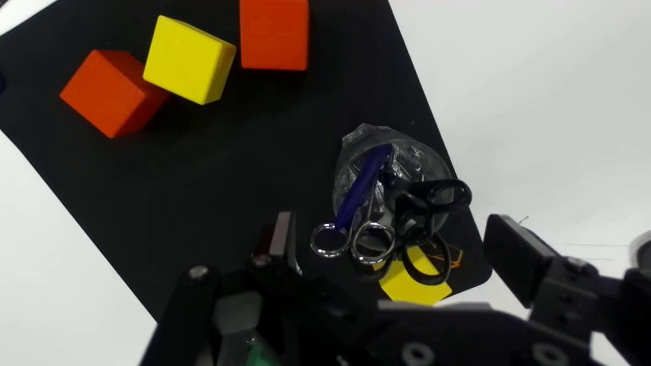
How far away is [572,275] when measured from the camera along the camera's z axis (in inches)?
4.24

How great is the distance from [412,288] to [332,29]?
0.809 ft

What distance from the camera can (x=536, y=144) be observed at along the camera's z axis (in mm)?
336

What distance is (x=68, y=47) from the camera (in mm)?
309

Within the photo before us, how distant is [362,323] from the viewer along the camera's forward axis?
0.08 m

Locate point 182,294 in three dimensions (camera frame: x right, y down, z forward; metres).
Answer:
(-0.039, 0.031, 0.097)

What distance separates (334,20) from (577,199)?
11.77 inches

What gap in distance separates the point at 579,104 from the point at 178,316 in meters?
0.38

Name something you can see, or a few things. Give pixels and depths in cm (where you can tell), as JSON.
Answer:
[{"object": "metal ring handles", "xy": [374, 243]}, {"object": "dark blue stick", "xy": [362, 185], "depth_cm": 24.0}, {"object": "clear glass", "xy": [351, 148]}]

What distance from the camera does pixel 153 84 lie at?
0.30 metres

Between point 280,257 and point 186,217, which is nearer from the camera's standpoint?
point 280,257

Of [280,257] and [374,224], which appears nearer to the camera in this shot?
[280,257]

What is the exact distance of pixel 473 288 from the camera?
38.9 cm

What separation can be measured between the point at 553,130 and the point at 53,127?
1.563 ft

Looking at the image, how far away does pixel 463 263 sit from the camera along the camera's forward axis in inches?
14.88

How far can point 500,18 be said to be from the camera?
0.30 metres

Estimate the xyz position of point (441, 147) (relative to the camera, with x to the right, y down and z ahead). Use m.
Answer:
(0.117, -0.034, 0.337)

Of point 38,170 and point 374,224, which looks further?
point 38,170
